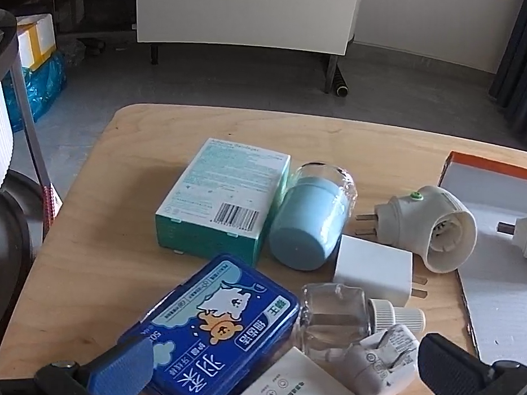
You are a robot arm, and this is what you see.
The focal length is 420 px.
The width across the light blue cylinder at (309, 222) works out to 0.042 m.
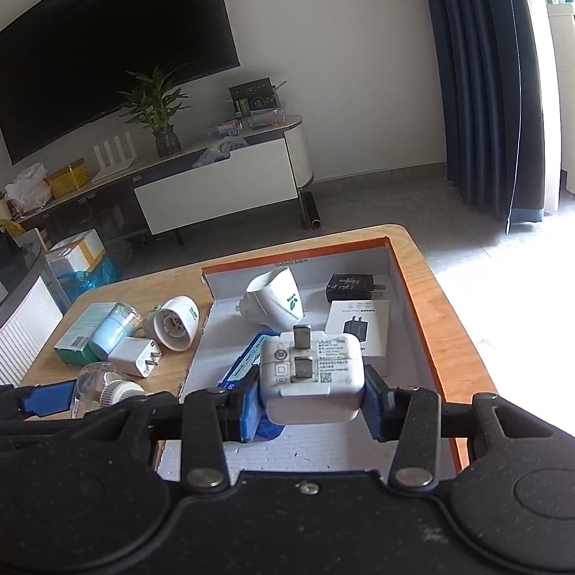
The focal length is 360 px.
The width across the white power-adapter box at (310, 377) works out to 0.034 m.
